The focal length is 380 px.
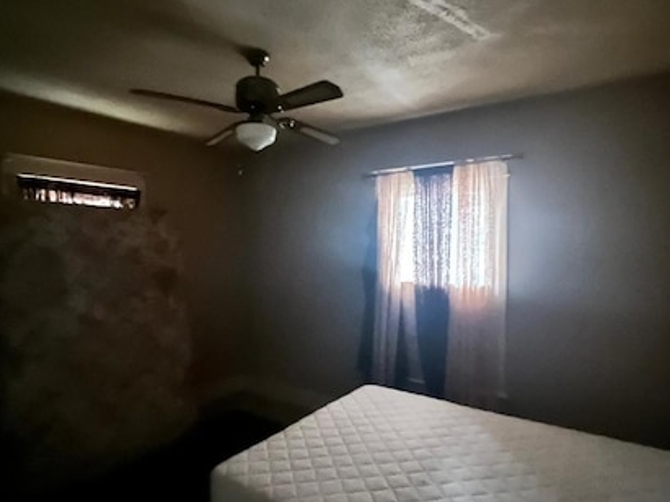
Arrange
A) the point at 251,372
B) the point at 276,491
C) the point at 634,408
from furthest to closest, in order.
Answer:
the point at 251,372
the point at 634,408
the point at 276,491

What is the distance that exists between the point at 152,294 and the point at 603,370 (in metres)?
3.02

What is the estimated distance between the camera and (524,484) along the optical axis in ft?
4.78

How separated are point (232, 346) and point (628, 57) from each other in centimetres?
368

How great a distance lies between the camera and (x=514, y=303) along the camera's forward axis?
2.55 m

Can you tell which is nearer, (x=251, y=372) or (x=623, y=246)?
(x=623, y=246)

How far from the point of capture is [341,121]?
298 cm

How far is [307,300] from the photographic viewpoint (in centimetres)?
350

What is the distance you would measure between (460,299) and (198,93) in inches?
87.4

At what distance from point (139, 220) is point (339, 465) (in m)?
2.18

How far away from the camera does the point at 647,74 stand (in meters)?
2.14

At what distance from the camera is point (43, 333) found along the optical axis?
2.17 m

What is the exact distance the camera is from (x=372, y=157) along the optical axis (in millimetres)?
3132

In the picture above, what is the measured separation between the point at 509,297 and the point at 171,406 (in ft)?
8.23

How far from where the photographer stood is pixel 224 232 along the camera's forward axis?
3761 mm

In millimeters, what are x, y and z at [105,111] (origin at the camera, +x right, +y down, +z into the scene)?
(-1682, -1014, 2716)

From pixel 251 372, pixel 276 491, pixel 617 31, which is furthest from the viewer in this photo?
pixel 251 372

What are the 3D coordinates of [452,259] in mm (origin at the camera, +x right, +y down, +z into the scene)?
(842, 68, 2727)

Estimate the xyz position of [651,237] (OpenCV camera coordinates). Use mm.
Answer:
(1782, -75, 2159)

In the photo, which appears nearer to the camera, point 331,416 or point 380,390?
point 331,416

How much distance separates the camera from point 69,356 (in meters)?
2.25

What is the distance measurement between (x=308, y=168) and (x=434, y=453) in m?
2.53

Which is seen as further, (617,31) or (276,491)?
(617,31)
